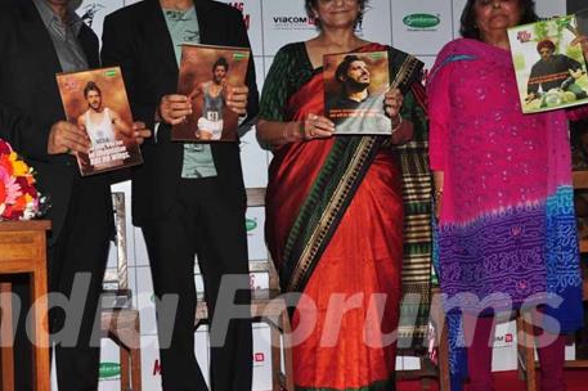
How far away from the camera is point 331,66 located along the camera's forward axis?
9.41 feet

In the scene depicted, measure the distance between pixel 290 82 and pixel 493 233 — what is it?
0.93 meters

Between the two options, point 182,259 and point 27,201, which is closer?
point 27,201

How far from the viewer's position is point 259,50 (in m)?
4.31

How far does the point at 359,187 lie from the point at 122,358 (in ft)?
4.55

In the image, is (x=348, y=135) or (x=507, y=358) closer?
(x=348, y=135)

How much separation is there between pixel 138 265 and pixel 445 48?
186 cm

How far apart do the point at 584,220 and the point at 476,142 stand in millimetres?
2151

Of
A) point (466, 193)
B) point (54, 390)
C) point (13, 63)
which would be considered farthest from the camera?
point (54, 390)

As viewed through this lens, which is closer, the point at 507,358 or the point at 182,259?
the point at 182,259

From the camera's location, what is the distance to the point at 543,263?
3.13 meters

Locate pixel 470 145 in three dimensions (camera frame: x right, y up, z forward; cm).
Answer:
(65, 18, 313)

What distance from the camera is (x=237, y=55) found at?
278cm

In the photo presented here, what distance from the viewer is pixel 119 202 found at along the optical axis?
374 centimetres

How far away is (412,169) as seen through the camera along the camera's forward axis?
10.8 ft

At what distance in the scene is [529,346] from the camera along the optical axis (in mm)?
3546

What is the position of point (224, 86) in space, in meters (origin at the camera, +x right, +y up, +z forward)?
(-0.23, 0.36, 2.78)

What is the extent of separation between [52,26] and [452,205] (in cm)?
160

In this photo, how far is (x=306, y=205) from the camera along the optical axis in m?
3.05

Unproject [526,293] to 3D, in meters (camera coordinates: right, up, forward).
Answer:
(0.86, -0.36, 3.14)

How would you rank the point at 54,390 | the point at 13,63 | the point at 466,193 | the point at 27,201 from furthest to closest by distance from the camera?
the point at 54,390 → the point at 466,193 → the point at 13,63 → the point at 27,201

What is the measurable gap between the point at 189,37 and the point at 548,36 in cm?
127

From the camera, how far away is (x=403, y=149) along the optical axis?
3312mm
